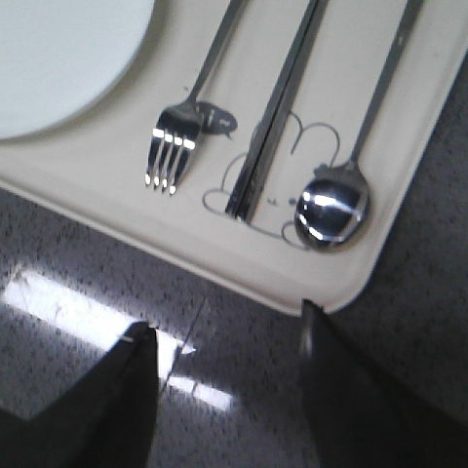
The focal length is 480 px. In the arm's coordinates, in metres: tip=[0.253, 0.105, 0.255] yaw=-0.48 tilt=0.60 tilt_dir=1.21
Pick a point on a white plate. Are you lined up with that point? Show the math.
White plate: at (5, 68)
Spot straight below the gripper: (255, 344)
Offset right in the image ~ -0.142 m
Offset up in the image ~ 0.162 m
Image right, in the arm's axes = (cos(yaw), sin(yaw)) = (cos(-0.48), sin(-0.48)) = (0.887, -0.462)
Image up, in the arm's axes = (-sin(yaw), cos(yaw)) = (0.462, 0.887)
Move = offset right * image right + offset up * image up = -0.142 * (0.887, -0.462) + 0.162 * (0.462, 0.887) = (-0.051, 0.209) m
Target = tip + move = (0.253, 0.105) + (-0.051, 0.209) = (0.202, 0.314) m
Length of the move = sqrt((-0.051)**2 + 0.209**2) = 0.215 m
Lined up (within 0.02 m)? 0.215 >= 0.02, so no
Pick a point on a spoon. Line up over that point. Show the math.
Spoon: at (332, 209)
Spot straight below the gripper: (255, 344)
Offset right in the image ~ 0.042 m
Offset up in the image ~ 0.068 m
Image right, in the arm's axes = (cos(yaw), sin(yaw)) = (cos(-0.48), sin(-0.48)) = (0.887, -0.462)
Image up, in the arm's axes = (-sin(yaw), cos(yaw)) = (0.462, 0.887)
Move = offset right * image right + offset up * image up = 0.042 * (0.887, -0.462) + 0.068 * (0.462, 0.887) = (0.069, 0.041) m
Target = tip + move = (0.253, 0.105) + (0.069, 0.041) = (0.322, 0.146) m
Length of the move = sqrt(0.069**2 + 0.041**2) = 0.080 m
Lined up before the move (within 0.02 m)? 0.080 >= 0.02, so no
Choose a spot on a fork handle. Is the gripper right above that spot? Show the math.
Fork handle: at (230, 17)
Spot straight below the gripper: (255, 344)
Offset right in the image ~ -0.008 m
Offset up in the image ~ 0.187 m
Image right, in the arm's axes = (cos(yaw), sin(yaw)) = (cos(-0.48), sin(-0.48)) = (0.887, -0.462)
Image up, in the arm's axes = (-sin(yaw), cos(yaw)) = (0.462, 0.887)
Move = offset right * image right + offset up * image up = -0.008 * (0.887, -0.462) + 0.187 * (0.462, 0.887) = (0.079, 0.170) m
Target = tip + move = (0.253, 0.105) + (0.079, 0.170) = (0.332, 0.275) m
Length of the move = sqrt(0.079**2 + 0.170**2) = 0.187 m
Lined up (within 0.02 m)? 0.187 >= 0.02, so no
